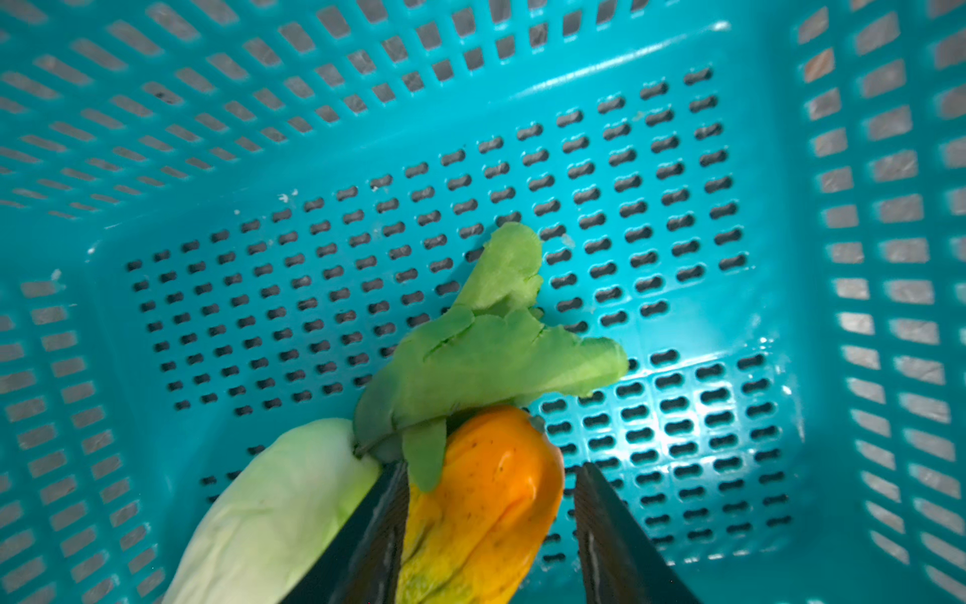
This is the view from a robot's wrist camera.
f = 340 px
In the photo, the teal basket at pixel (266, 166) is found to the left of the gripper.
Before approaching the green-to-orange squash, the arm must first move 2 mm left and 11 mm down.
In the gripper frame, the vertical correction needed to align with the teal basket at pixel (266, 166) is 69 mm up.
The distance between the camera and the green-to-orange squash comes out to 96 mm.
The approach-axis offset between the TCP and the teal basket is 84 mm.
